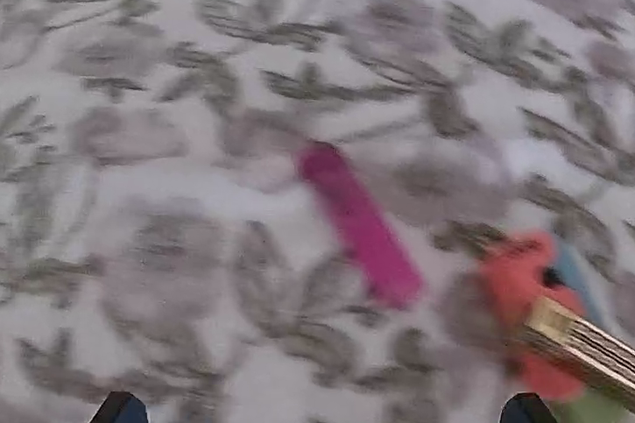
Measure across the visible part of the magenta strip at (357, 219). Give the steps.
Actual size ≈ 8.7 cm
Endpoints: (312, 143), (408, 307)
Size in pixels = √((408 − 312)² + (307 − 143)²) = 190 px
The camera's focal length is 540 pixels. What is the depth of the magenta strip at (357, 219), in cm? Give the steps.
Depth = focal length × actual size / size in pixels = 540 × 8.7 / 190 = 24.7 cm
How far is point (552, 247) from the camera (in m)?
0.22
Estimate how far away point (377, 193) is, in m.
0.25
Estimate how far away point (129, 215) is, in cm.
24.8
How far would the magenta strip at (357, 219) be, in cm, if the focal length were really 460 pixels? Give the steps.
Depth = focal length × actual size / size in pixels = 460 × 8.7 / 190 = 21.1 cm
